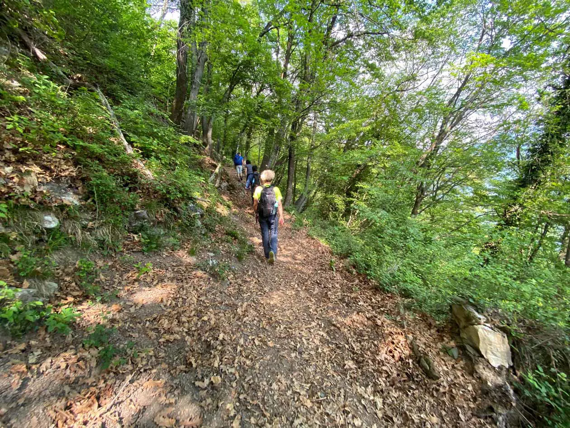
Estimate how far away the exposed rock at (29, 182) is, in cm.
291.6
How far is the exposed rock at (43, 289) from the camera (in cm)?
240.4
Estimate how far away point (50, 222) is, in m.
2.90
